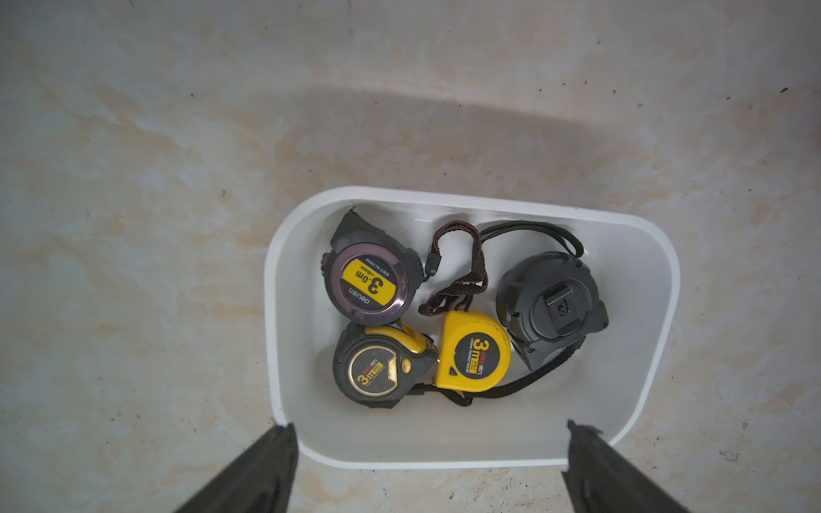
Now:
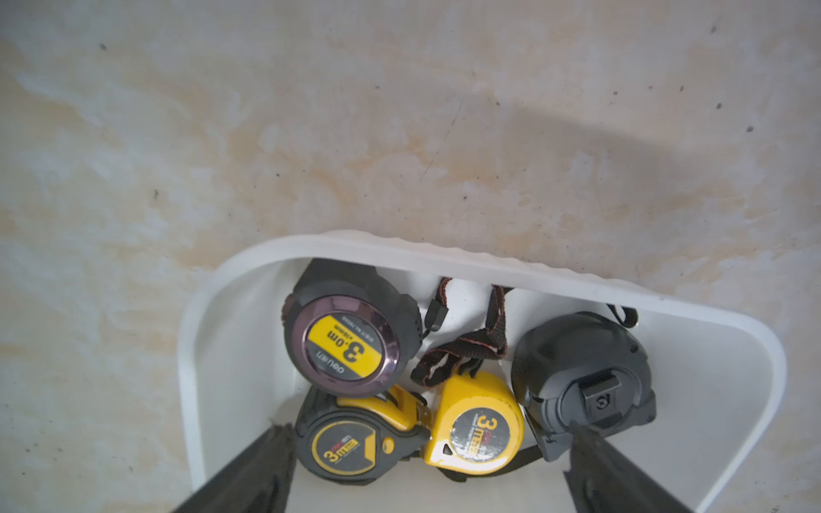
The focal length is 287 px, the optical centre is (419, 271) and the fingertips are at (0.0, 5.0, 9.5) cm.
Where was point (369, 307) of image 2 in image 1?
[384, 250]
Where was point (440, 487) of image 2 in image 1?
[449, 416]
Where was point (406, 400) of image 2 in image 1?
[417, 335]
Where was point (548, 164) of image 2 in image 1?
[501, 144]
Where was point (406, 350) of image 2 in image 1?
[413, 284]
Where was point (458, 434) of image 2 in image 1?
[460, 357]
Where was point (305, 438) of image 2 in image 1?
[343, 364]
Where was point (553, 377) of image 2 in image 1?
[523, 293]
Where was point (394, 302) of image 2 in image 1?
[402, 244]
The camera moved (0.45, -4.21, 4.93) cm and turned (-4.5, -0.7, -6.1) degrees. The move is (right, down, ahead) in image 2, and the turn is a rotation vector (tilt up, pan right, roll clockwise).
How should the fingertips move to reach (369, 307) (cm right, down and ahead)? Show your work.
Same point in image 1: (384, 250)
Lens distortion: small
Without the rotation = (384, 250) rotated by (4.5, 0.7, 6.1) degrees = (391, 224)
Shift in y = 224 - 307 = -83 px
Pixels from centre = 224 - 271 = -47 px
Depth = (focal length * move down - pixels from centre * move ahead) / shift = (287 * (-4.21) - (-47) * 4.93) / (-83) = (-1208.27 - (-231.71)) / (-83) = -976.56 / (-83) = 11.8 cm
Right of the camera = (x - centre x) * depth / focal length = (369 - 419) * 11.8 / 287 = -2.1 cm
Down from the camera = (y - centre y) * depth / focal length = (307 - 271) * 11.8 / 287 = 1.5 cm
From the fingertips = (right, down, depth) - fingertips = (-2.1, 1.5, 11.8) - (0.0, 5.0, 9.5) = (-2.1, -3.5, 2.3) cm
Between the fingers? no
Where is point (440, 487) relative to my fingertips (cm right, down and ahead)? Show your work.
Same point in image 1: (449, 416)
Lens distortion: small
Without the rotation = (449, 416) rotated by (4.5, 0.7, 6.1) degrees = (438, 391)
Shift in y = 391 - 487 = -96 px
Pixels from centre = 391 - 271 = 120 px
Depth = (focal length * move down - pixels from centre * move ahead) / shift = (287 * (-4.21) - 120 * 4.93) / (-96) = (-1208.27 - 591.6) / (-96) = -1799.87 / (-96) = 18.7 cm
Right of the camera: about 1.3 cm
Down from the camera: about 13.1 cm
From the fingertips = (right, down, depth) - fingertips = (1.3, 13.1, 18.7) - (0.0, 5.0, 9.5) = (1.3, 8.1, 9.2) cm
Between the fingers? no
